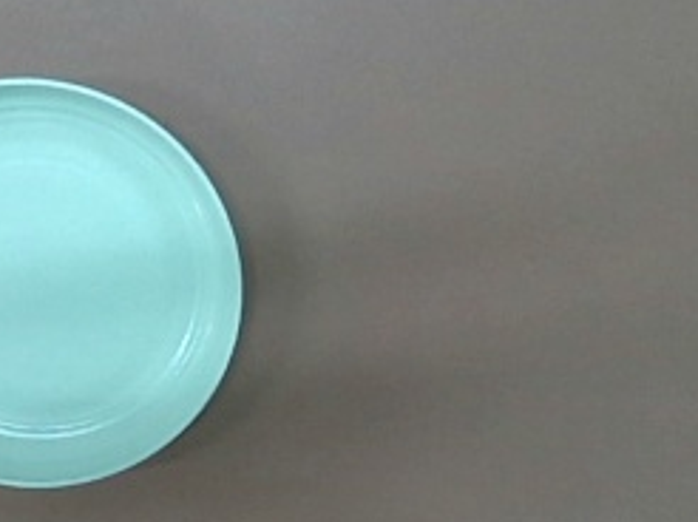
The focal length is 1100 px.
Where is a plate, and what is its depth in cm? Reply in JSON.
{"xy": [32, 287], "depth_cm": 53.6}
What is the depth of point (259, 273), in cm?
53.8
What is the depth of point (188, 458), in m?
0.56
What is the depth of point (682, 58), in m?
0.51
